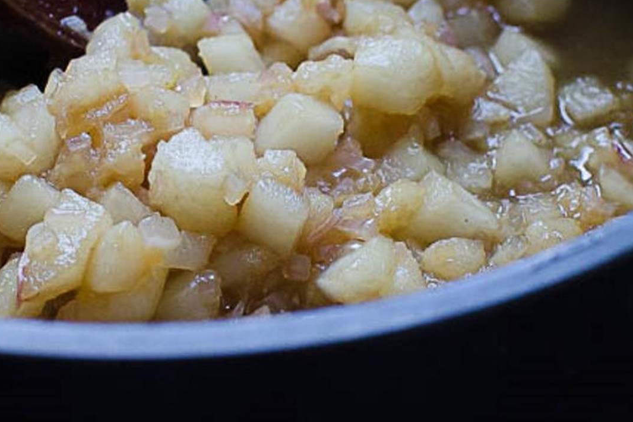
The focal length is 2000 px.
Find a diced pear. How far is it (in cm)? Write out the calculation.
Position in the image: (60, 247)
Edges: (25, 301), (90, 200)
Size in pixels = √((90 − 25)² + (301 − 200)²) = 120 px
Actual size ≈ 1.8 cm
Depth = focal length × actual size ÷ size in pixels = 2000 × 1.8 ÷ 120 = 30.0 cm
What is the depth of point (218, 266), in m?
0.317
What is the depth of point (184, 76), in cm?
34.4
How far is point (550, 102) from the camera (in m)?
0.365
